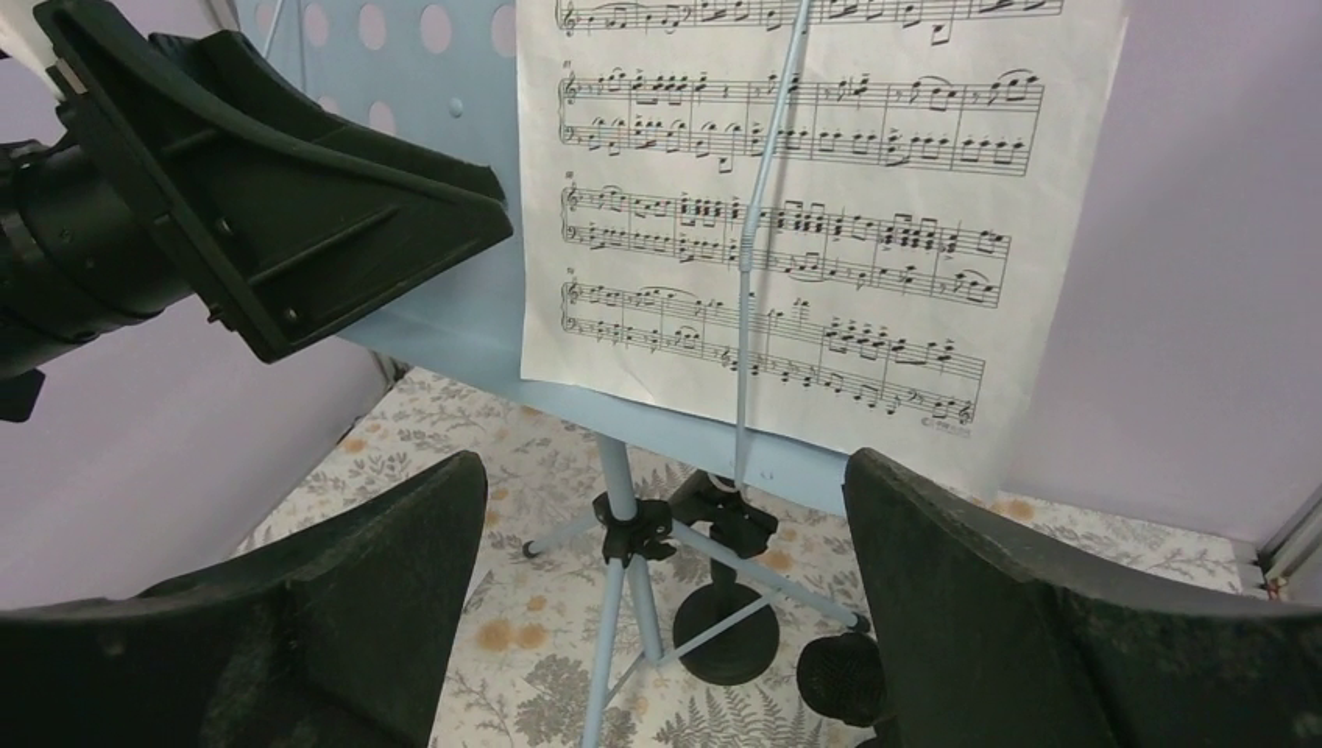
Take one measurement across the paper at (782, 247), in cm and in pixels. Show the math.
Real span ~ 20.9 cm
Edges: (526, 247), (1070, 247)
Apparent span = 1070 - 526 = 544 px
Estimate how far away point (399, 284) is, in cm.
21.5
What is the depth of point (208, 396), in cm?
82.0
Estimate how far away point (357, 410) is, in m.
1.056
